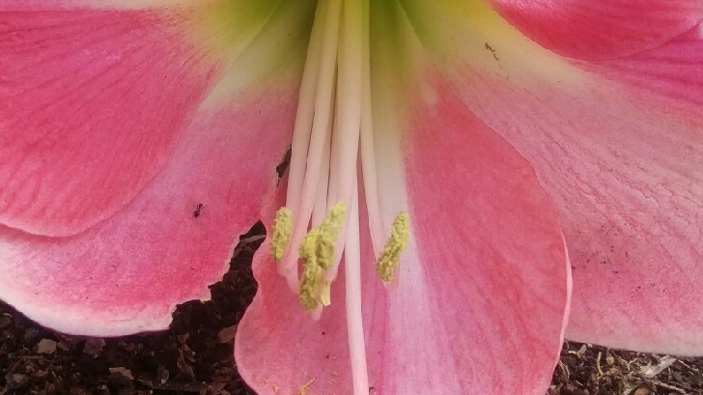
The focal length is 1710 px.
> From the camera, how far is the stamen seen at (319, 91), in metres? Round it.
0.26
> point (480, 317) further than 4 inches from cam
yes
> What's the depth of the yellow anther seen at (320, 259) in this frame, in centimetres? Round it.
24
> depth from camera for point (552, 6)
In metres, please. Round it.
0.24
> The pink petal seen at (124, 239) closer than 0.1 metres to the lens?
no
